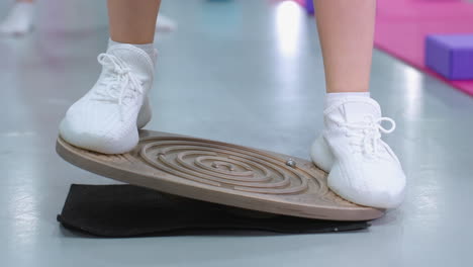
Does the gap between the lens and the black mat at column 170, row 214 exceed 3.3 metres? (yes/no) No.
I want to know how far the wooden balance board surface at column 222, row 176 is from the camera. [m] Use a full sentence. The camera is separated from the wooden balance board surface at column 222, row 176 by 1.53 metres.
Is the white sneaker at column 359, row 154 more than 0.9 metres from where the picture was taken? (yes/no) Yes.
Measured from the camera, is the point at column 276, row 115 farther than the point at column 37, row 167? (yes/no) Yes.
